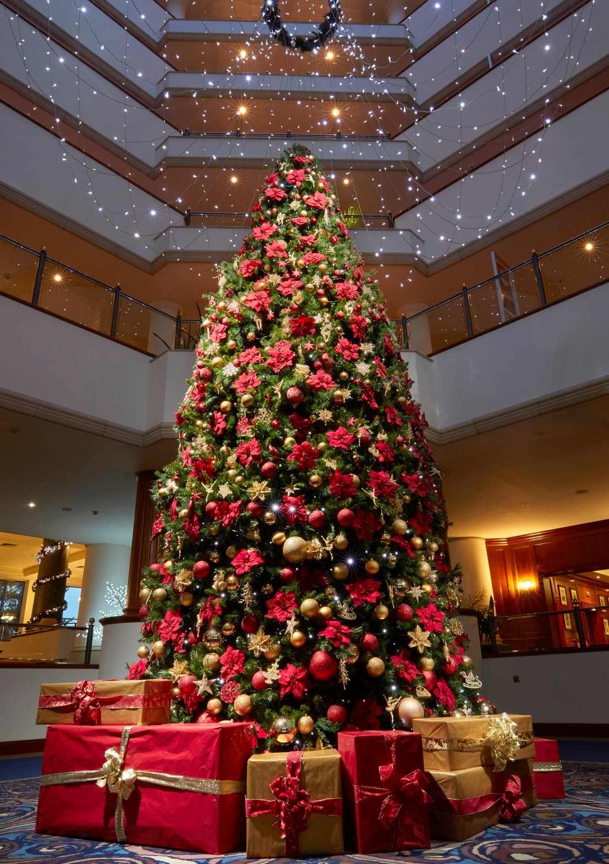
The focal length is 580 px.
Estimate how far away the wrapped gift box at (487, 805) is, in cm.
190.9
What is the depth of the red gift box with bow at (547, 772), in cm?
246.7
